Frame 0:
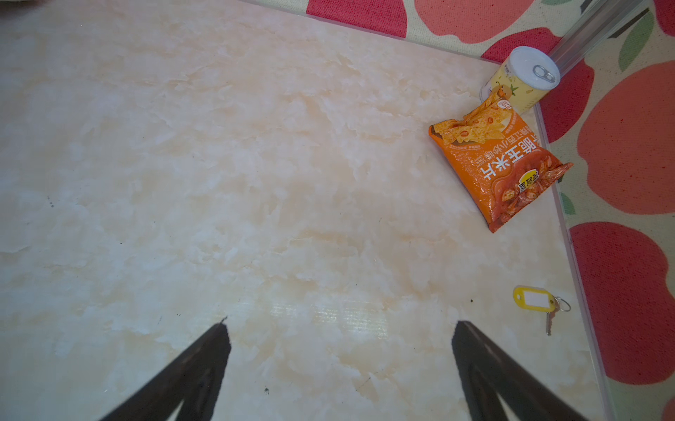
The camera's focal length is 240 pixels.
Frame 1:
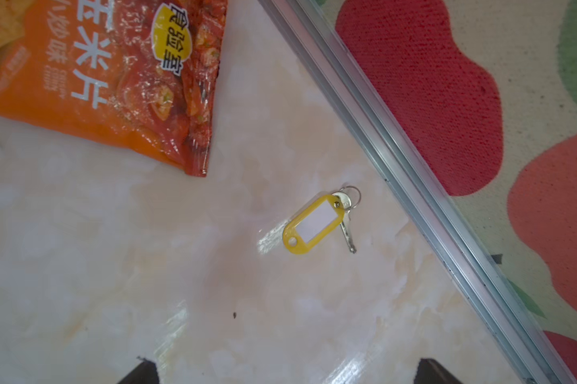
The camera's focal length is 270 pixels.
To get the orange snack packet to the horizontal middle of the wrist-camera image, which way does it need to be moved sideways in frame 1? right
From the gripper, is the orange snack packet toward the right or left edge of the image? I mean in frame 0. right
